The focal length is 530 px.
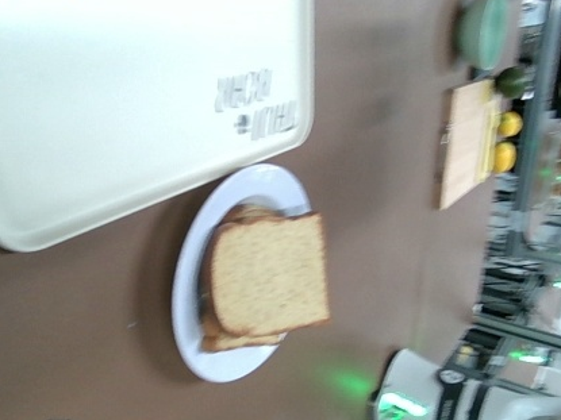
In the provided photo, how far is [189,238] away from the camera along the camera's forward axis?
43.5cm

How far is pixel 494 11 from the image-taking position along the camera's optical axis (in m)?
0.97

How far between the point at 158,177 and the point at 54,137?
0.331 ft

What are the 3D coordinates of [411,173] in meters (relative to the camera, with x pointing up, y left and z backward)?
(0.062, -0.226, -0.924)

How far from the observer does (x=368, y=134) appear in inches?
29.79

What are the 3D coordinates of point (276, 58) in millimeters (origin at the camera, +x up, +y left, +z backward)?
(152, 5, -544)

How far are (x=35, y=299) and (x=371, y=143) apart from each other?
532 mm

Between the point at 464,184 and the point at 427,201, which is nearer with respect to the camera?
the point at 427,201

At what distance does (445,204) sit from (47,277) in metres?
0.89

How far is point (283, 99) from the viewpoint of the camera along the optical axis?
0.57 metres

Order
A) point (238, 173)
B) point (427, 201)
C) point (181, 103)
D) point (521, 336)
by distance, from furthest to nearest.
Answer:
point (521, 336)
point (427, 201)
point (238, 173)
point (181, 103)

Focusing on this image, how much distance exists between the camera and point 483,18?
3.123ft

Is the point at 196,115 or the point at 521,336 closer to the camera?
the point at 196,115

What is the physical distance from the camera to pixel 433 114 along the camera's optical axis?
37.94 inches

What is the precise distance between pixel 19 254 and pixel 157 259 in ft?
0.42

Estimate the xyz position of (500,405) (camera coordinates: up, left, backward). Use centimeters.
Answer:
(-34.8, -39.1, -91.5)

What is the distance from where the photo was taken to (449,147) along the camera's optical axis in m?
1.05

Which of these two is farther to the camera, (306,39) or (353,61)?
(353,61)

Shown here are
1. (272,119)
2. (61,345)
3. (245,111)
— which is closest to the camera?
(61,345)

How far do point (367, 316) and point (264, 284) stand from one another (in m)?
0.44

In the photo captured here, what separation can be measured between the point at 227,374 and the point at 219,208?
17.0cm

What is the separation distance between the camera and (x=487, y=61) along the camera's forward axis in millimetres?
1000

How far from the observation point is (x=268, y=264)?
481 millimetres
